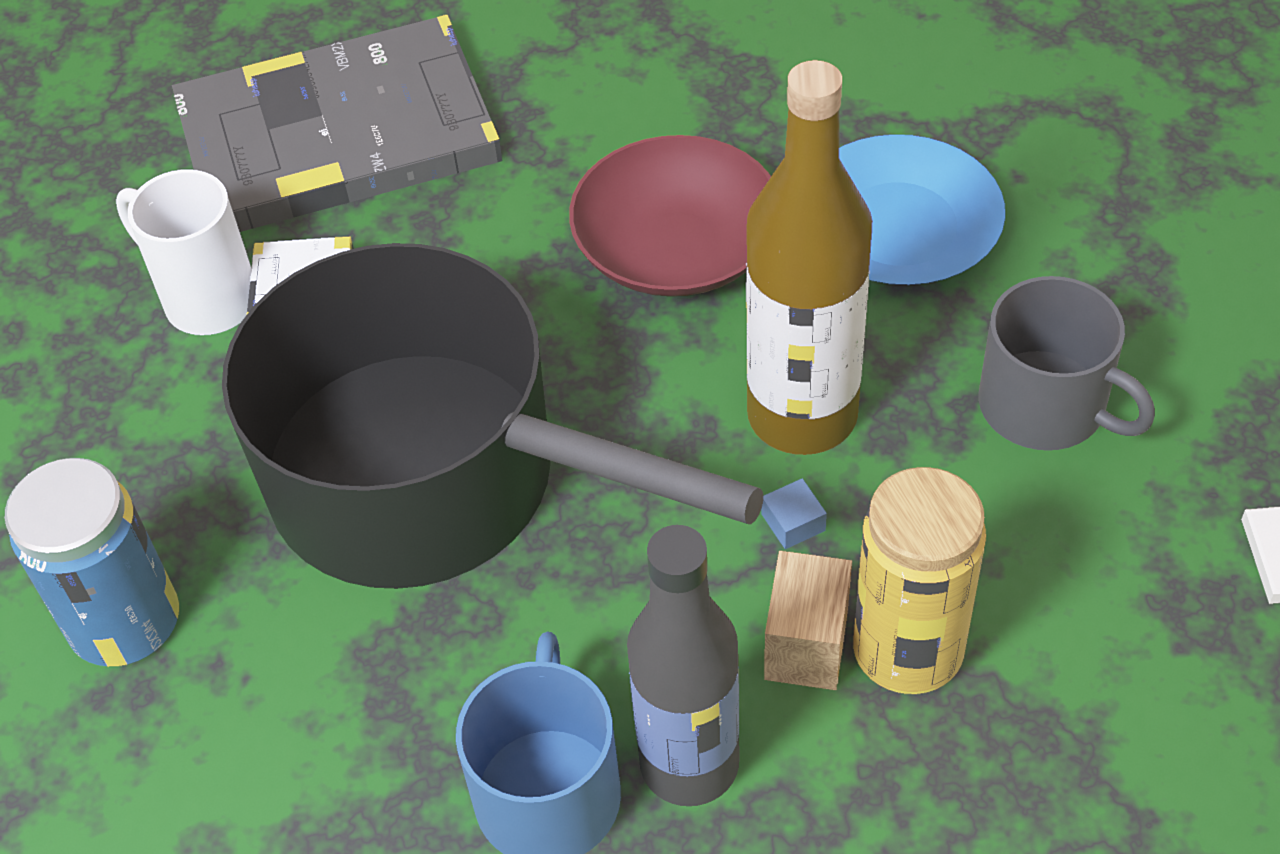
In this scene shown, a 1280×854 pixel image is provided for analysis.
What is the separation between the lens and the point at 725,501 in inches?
40.55

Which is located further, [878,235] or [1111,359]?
[878,235]

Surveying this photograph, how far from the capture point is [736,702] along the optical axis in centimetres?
101.0

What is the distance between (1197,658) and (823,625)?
238mm

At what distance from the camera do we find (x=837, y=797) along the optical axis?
42.06 inches

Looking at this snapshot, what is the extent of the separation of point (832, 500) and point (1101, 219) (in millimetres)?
325

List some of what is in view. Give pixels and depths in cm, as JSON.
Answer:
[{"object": "plate", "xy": [924, 207], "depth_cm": 134.6}]

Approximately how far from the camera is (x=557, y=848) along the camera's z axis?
3.397 feet

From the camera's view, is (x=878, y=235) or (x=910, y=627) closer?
(x=910, y=627)

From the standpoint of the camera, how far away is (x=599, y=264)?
128.0 centimetres

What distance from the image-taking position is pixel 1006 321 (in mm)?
1218

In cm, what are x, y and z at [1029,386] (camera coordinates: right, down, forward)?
(25.1, -2.6, 116.6)

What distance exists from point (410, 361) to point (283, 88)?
0.293 metres

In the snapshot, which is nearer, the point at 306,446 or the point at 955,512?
the point at 955,512

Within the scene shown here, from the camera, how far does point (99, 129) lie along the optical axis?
1.446m

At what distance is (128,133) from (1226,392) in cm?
86.0

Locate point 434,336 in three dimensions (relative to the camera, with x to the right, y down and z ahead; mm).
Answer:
(-144, -63, 1264)

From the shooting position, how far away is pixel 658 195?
1362 millimetres
